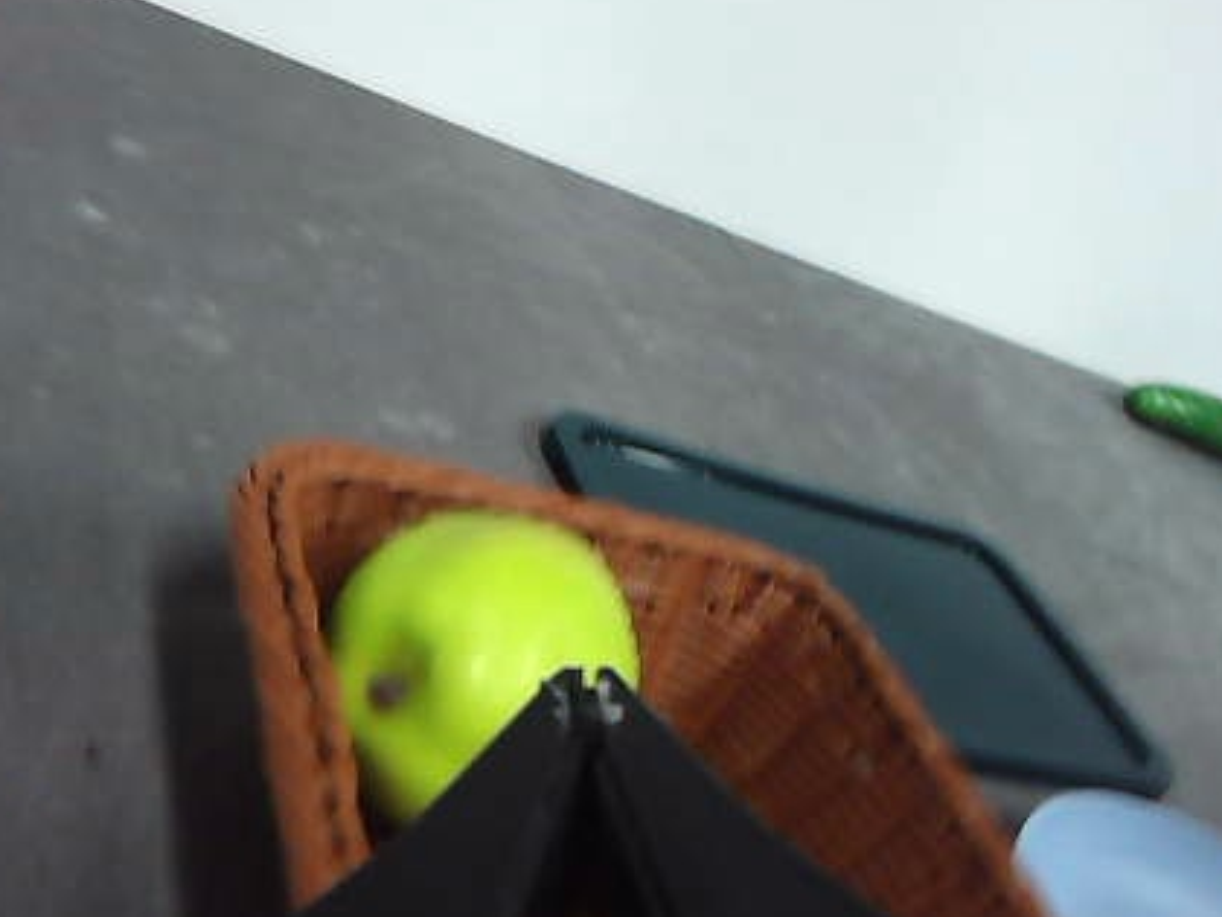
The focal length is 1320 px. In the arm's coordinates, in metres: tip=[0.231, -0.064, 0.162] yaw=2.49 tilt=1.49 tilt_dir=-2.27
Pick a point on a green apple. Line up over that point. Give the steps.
Green apple: pixel (469, 606)
Going straight down, the gripper lands: below the image
Error right in the image ≈ 0.010 m
Error up in the image ≈ 0.137 m
Image right, in the arm's axes = (cos(yaw), sin(yaw)) = (cos(2.49), sin(2.49)) = (-0.795, 0.606)
Image up, in the arm's axes = (-sin(yaw), cos(yaw)) = (-0.606, -0.795)
Move = error right × image right + error up × image up = 0.010 × (-0.795, 0.606) + 0.137 × (-0.606, -0.795) = (-0.091, -0.103) m
Goal = tip + move = (0.231, -0.064) + (-0.091, -0.103) = (0.140, -0.167) m
Length of the move = √((-0.091)² + (-0.103)²) = 0.137 m
Already lined up (within 0.02 m)? 0.137 ≥ 0.02, so no
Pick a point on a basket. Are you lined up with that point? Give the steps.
Basket: pixel (775, 679)
Going straight down, the gripper lands: below the image
Error right in the image ≈ 0.121 m
Error up in the image ≈ 0.228 m
Image right, in the arm's axes = (cos(yaw), sin(yaw)) = (cos(2.49), sin(2.49)) = (-0.795, 0.606)
Image up, in the arm's axes = (-sin(yaw), cos(yaw)) = (-0.606, -0.795)
Move = error right × image right + error up × image up = 0.121 × (-0.795, 0.606) + 0.228 × (-0.606, -0.795) = (-0.234, -0.108) m
Goal = tip + move = (0.231, -0.064) + (-0.234, -0.108) = (-0.003, -0.172) m
Length of the move = √((-0.234)² + (-0.108)²) = 0.258 m
Lined up (within 0.02 m)? 0.258 ≥ 0.02, so no
